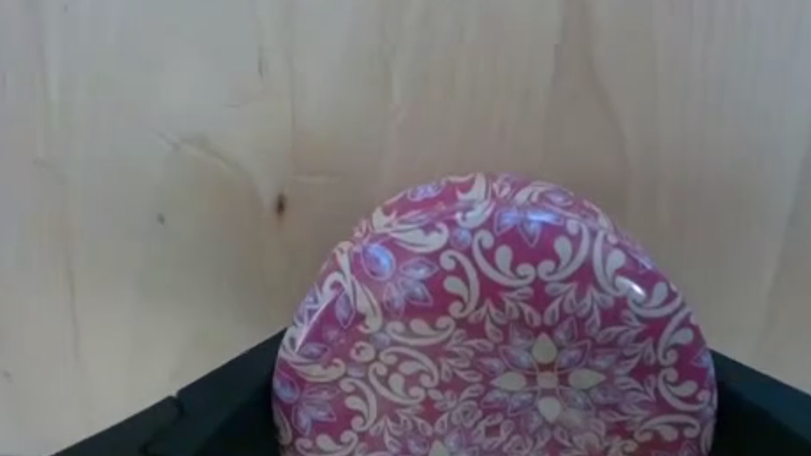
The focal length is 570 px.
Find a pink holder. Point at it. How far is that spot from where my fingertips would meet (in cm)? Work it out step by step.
Where the fingertips would meet: at (476, 353), depth ≈ 11.0 cm
Pink holder: at (495, 379), depth ≈ 7.9 cm
Forward = object depth − fingertip depth = 7.9 − 11.0 = -3.1 cm
Right of the fingertips ≈ 0.0 cm
Down from the fingertips ≈ -0.2 cm
Distance = √(forward² + right² + down²) = √((-3.1)² + 0.0² + (-0.2)²) = 3.1 cm
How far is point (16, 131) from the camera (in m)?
0.11
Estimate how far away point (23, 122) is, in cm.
10.8
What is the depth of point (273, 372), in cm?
8.2
